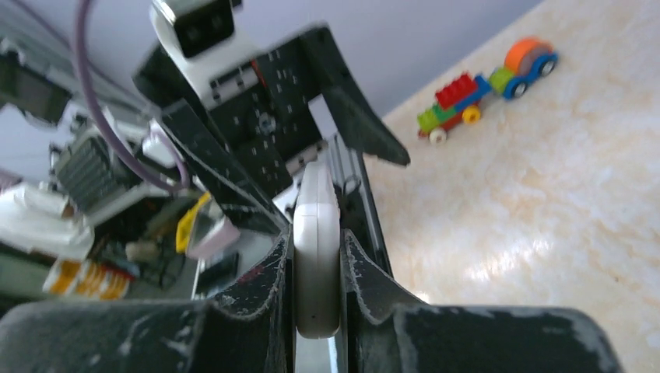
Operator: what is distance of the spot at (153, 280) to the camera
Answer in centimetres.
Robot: Close to 324.4 centimetres.
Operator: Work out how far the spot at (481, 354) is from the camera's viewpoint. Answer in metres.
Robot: It's 0.031 metres away.
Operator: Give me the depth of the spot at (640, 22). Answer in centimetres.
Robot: That's 46.6 centimetres.
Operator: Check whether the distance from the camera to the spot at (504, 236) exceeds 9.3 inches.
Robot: yep
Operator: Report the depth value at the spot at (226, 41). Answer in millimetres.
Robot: The spot at (226, 41) sits about 241 millimetres away.
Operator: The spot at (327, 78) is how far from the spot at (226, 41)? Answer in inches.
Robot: Somewhere around 3.0 inches.
